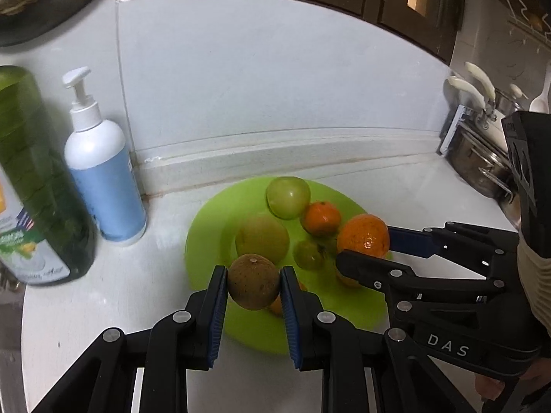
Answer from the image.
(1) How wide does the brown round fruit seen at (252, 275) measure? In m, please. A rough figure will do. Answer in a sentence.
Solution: To fit around the brown round fruit seen at (252, 275), the fingers should spread 0.02 m.
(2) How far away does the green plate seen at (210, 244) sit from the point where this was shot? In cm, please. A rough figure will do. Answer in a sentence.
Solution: The green plate seen at (210, 244) lies at roughly 23 cm from the camera.
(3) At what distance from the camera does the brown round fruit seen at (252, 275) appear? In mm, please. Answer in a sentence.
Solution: The distance from the camera to the brown round fruit seen at (252, 275) is 103 mm.
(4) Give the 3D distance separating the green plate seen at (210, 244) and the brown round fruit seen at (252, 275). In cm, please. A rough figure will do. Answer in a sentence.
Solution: The brown round fruit seen at (252, 275) lies at a distance from the green plate seen at (210, 244) of about 13 cm.
